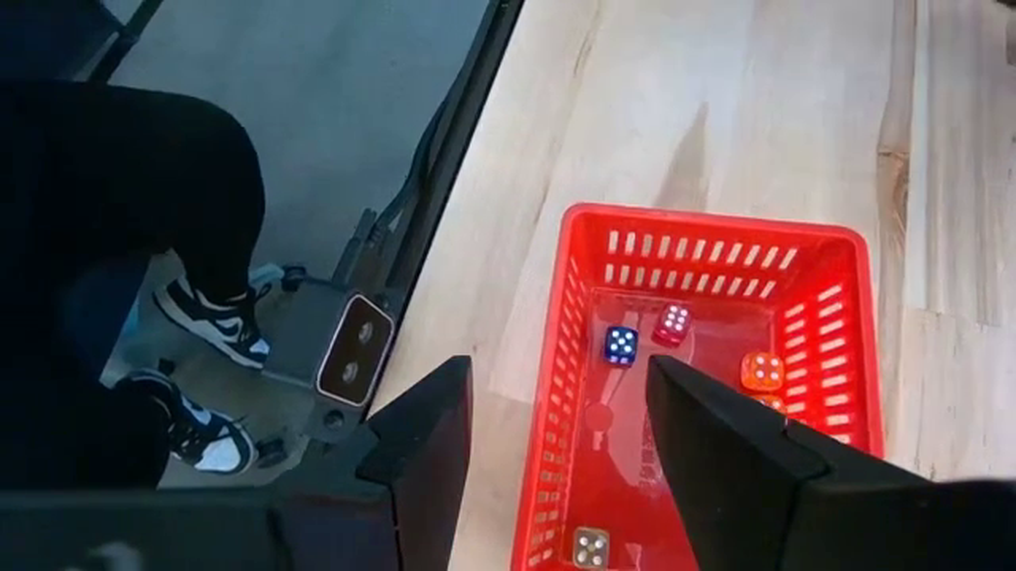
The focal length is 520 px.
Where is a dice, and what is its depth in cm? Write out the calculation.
Pixel: (672, 327)
Edge pixels: (663, 345), (682, 306)
Apparent span = sqrt((682 - 663)^2 + (345 - 306)^2) = 43 px
True span: about 2.0 cm
Distance = focal length * true span / apparent span = 520 * 2.0 / 43 = 24.2 cm
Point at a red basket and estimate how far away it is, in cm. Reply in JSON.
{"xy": [767, 278], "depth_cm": 22.3}
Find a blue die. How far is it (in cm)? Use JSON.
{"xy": [623, 335], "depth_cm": 22.9}
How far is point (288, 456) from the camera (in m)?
1.036
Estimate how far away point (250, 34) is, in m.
1.492
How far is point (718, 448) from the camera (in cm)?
7.5
